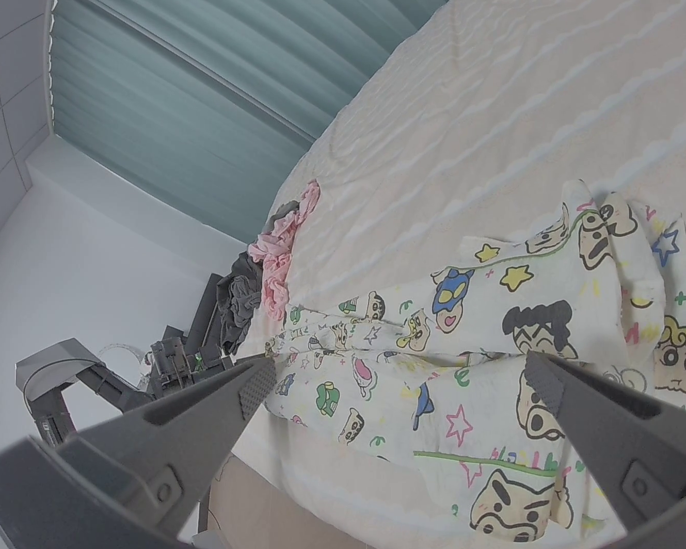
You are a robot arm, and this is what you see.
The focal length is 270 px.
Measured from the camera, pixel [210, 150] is 186.8 centimetres away.
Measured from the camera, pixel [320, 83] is 132.9 centimetres away.
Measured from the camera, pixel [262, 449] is 48.6 centimetres away.
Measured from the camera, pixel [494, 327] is 15.3 centimetres away.
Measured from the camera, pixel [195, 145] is 184.0 centimetres away.
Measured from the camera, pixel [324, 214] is 67.9 centimetres away.
